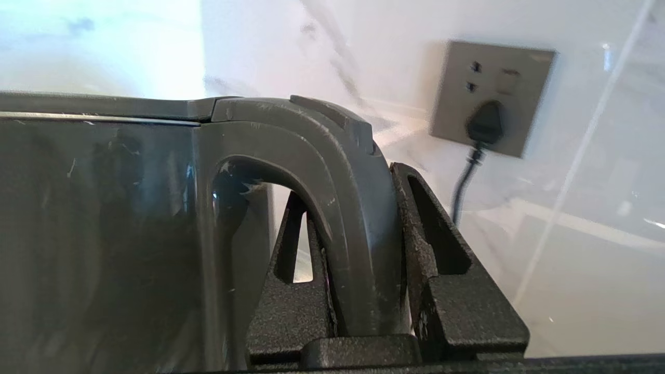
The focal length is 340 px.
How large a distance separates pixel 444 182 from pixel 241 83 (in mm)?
303

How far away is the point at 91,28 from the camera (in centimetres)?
37.5

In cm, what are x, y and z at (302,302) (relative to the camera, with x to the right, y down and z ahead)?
(-0.8, 2.7, 7.8)

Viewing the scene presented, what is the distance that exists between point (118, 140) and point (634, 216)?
0.335 meters

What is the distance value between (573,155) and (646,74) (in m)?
0.068

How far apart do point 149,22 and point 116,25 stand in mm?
41

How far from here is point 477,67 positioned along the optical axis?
283 millimetres

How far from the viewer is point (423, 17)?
298mm

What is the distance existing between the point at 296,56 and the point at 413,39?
5.73 inches

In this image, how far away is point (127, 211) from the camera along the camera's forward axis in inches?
4.38

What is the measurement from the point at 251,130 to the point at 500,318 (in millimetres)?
82

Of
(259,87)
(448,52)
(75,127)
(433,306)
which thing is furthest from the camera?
(259,87)

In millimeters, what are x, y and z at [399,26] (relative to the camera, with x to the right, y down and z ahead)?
(61, -154, 313)

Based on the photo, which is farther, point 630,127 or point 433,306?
point 630,127

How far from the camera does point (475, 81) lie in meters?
0.284

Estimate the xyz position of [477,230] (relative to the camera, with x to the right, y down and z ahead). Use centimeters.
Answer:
(14.0, 4.0, 32.7)

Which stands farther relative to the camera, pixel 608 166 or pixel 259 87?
pixel 259 87

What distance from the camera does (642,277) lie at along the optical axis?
0.850 ft

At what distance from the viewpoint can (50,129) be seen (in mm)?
110

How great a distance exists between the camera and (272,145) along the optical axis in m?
0.099

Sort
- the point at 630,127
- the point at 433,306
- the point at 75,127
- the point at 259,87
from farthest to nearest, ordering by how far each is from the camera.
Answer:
1. the point at 259,87
2. the point at 630,127
3. the point at 75,127
4. the point at 433,306

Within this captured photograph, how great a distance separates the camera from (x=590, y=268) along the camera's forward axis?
27.8cm

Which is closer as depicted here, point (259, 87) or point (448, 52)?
point (448, 52)
